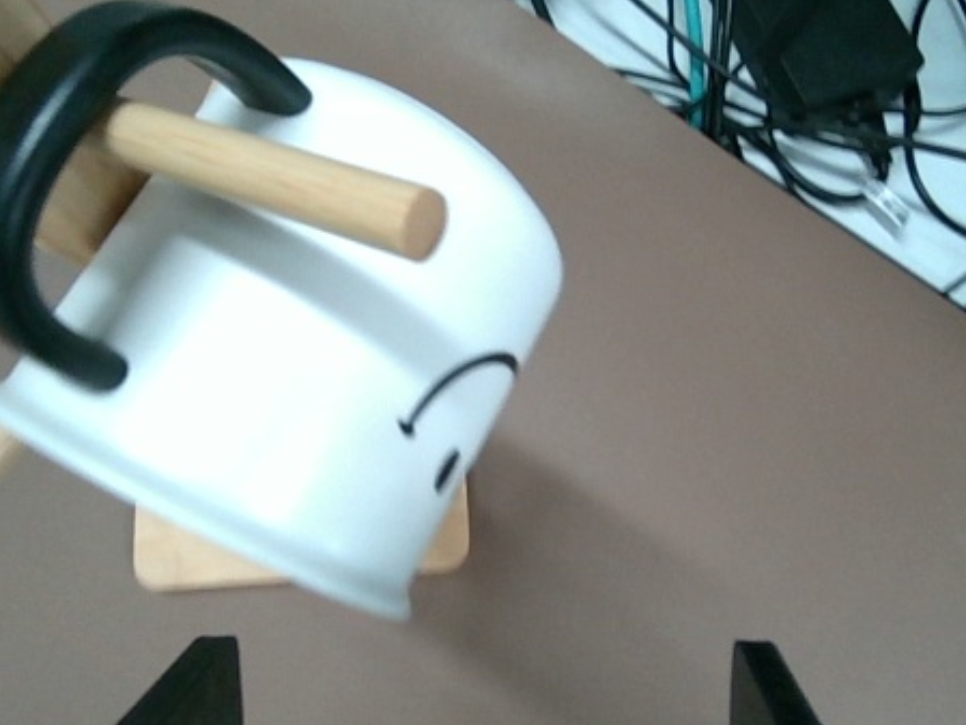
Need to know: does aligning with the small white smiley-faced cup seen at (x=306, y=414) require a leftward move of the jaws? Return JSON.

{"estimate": true}

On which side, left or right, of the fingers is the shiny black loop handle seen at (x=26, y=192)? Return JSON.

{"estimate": "left"}

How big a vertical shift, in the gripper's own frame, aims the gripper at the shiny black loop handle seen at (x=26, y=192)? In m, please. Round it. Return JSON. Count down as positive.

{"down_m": -0.09}

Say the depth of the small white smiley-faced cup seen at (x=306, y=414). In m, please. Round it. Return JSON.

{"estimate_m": 0.15}

